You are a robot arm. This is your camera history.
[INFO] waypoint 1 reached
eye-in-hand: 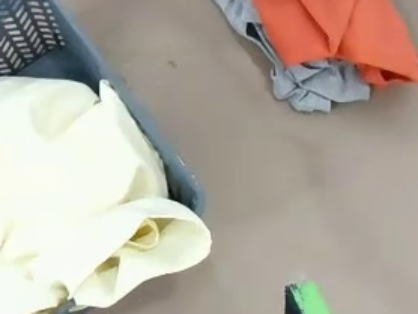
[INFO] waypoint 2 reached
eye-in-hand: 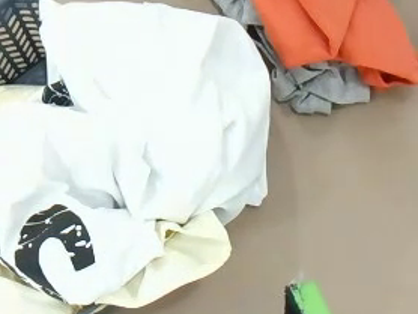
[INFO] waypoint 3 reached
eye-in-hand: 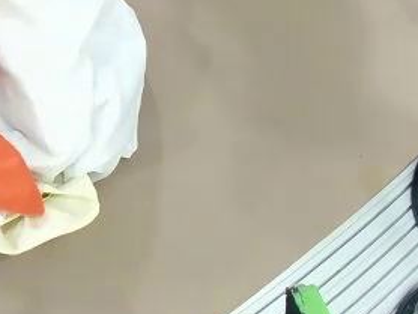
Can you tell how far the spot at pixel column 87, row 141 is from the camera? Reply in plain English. The camera's distance to the spot at pixel column 87, row 141 comes out to 478mm.
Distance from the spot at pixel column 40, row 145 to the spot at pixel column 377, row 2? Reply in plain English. The Euclidean distance from the spot at pixel column 377, row 2 to the spot at pixel column 40, row 145 measures 530mm.
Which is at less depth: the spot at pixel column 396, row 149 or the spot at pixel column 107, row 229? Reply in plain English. Weighing the spot at pixel column 396, row 149 against the spot at pixel column 107, row 229 for camera distance, the nearer is the spot at pixel column 107, row 229.
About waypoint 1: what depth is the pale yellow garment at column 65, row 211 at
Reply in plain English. From the lens, the pale yellow garment at column 65, row 211 is about 454mm away.
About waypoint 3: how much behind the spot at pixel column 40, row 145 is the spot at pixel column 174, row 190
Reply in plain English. With the spot at pixel column 40, row 145 set to zero depth, the spot at pixel column 174, row 190 sits at 178mm.
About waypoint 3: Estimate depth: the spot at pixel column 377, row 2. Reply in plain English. The range from the camera to the spot at pixel column 377, row 2 is 743mm.
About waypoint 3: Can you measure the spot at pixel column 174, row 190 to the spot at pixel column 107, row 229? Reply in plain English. In the real scene, the spot at pixel column 174, row 190 and the spot at pixel column 107, row 229 are separated by 91mm, point to point.
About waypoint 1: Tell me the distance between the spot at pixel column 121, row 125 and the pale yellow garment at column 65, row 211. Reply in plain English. The direct distance between the spot at pixel column 121, row 125 and the pale yellow garment at column 65, row 211 works out to 89mm.
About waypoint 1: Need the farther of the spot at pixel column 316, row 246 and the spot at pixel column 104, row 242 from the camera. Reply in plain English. From the camera's viewpoint, the farther of the spot at pixel column 316, row 246 and the spot at pixel column 104, row 242 is the spot at pixel column 316, row 246.
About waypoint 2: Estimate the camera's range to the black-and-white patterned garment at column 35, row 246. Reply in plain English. Seen from the camera, the black-and-white patterned garment at column 35, row 246 lies at a depth of 390mm.
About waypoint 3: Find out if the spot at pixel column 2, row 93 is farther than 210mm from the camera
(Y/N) Y.
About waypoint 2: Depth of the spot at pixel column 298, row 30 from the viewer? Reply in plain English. The estimated depth of the spot at pixel column 298, row 30 from the camera is 549mm.
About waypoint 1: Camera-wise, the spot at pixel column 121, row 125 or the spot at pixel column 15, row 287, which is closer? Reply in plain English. Of the spot at pixel column 15, row 287 and the spot at pixel column 121, row 125, the one nearer the lens is the spot at pixel column 15, row 287.
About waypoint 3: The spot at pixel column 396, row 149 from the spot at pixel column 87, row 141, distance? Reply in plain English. Straight-line distance, the spot at pixel column 396, row 149 to the spot at pixel column 87, row 141: 437mm.
